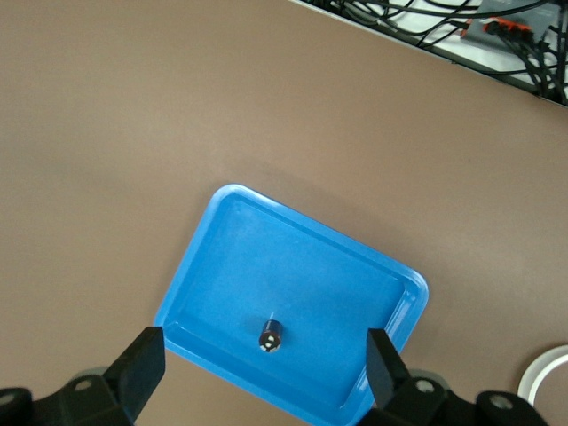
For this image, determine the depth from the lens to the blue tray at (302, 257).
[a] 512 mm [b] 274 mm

[a] 512 mm

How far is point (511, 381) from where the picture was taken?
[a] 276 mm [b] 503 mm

[b] 503 mm

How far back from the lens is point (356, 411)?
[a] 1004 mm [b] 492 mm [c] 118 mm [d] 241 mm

[b] 492 mm

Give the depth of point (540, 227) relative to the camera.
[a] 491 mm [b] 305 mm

[a] 491 mm

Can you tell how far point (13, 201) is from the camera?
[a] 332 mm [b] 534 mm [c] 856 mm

[b] 534 mm

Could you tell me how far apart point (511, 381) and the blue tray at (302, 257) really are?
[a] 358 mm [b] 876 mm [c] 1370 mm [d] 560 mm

[a] 358 mm

